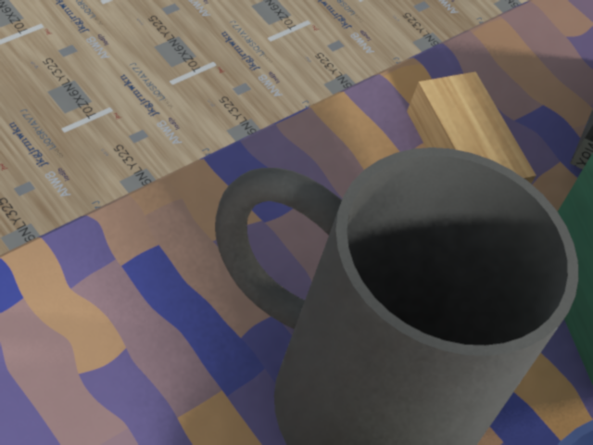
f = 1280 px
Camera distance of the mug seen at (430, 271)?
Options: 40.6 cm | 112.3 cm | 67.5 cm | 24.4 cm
40.6 cm
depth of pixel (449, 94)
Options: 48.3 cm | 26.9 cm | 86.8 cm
48.3 cm
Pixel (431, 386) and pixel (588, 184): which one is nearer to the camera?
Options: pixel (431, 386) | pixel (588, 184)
pixel (431, 386)
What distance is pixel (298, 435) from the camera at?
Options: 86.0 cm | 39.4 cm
39.4 cm
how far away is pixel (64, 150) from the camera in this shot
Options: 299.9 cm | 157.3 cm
157.3 cm
